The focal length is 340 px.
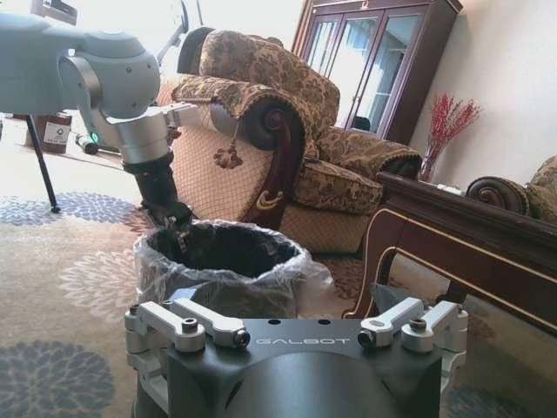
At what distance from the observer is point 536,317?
0.74 m

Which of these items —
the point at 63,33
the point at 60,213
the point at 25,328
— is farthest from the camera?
the point at 60,213

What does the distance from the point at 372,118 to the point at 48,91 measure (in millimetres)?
3217

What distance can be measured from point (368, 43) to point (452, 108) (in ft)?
3.44

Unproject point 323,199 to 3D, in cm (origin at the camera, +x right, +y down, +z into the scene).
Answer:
(21.1, -4.9, 145.9)

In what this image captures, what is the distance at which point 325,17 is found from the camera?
3724 mm

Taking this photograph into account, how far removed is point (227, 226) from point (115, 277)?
0.59 m

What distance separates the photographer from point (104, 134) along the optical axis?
39.5cm

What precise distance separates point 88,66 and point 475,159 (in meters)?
3.15

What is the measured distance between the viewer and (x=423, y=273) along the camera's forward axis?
6.654 ft

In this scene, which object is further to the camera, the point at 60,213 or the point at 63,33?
the point at 60,213

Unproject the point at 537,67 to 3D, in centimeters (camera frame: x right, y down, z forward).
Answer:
(201.0, -109.8, 257.2)

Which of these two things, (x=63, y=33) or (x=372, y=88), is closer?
(x=63, y=33)

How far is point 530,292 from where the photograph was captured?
75.0 cm

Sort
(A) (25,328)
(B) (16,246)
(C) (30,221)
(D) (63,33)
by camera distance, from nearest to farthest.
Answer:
1. (D) (63,33)
2. (A) (25,328)
3. (B) (16,246)
4. (C) (30,221)

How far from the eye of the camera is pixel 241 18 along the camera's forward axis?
349.3 centimetres

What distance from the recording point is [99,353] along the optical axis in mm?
693

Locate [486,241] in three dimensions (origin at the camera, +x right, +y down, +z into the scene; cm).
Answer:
(51.5, 7.4, 81.8)

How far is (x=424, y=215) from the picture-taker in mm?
940

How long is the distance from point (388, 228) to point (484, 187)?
1269 mm

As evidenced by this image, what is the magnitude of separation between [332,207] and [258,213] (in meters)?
0.37

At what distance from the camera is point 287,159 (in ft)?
4.33

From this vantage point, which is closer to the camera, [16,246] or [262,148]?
[16,246]
